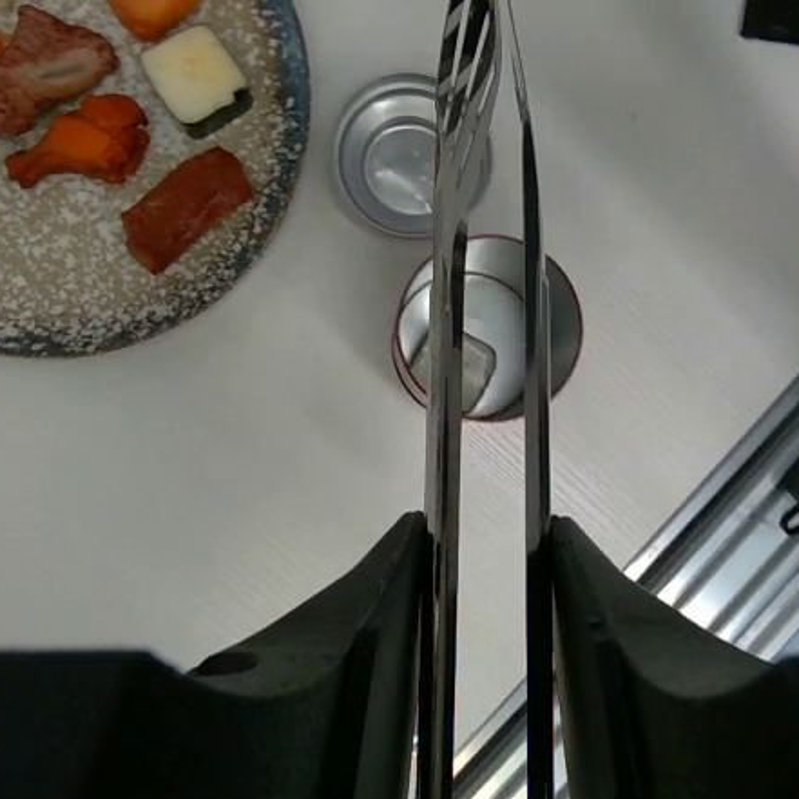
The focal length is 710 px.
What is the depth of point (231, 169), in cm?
36.8
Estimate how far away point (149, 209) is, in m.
0.35
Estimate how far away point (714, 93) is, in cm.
43.0
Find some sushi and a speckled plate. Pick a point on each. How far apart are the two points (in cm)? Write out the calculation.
Sushi: pixel (194, 73), depth ≈ 35.3 cm
Speckled plate: pixel (29, 272), depth ≈ 36.6 cm
Gap in the image plane ≈ 13.4 cm
Depth gap = 36.6 - 35.3 = 1.3 cm
Distance = √(gap in the image plane² + depth gap²) = √(13.4² + 1.3²) = 13.5 cm
